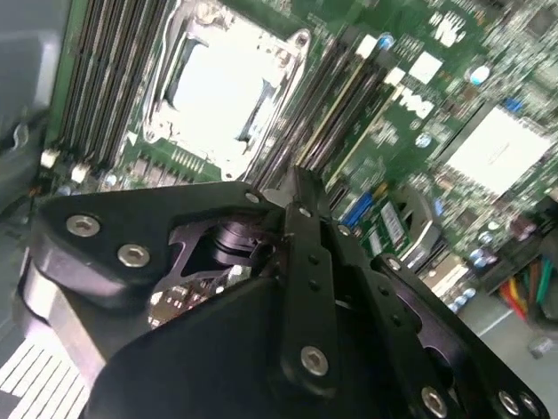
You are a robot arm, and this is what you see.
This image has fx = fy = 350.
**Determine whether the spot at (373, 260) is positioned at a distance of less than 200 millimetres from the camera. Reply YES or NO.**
YES

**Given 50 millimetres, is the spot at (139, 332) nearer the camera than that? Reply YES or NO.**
NO

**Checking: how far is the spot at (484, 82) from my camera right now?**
195 millimetres, roughly.

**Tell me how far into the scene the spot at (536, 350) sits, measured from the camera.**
It's roughly 214 millimetres from the lens.

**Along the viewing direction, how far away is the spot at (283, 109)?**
It's 208 millimetres away.

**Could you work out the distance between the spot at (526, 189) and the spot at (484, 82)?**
Best guess: 80 millimetres.

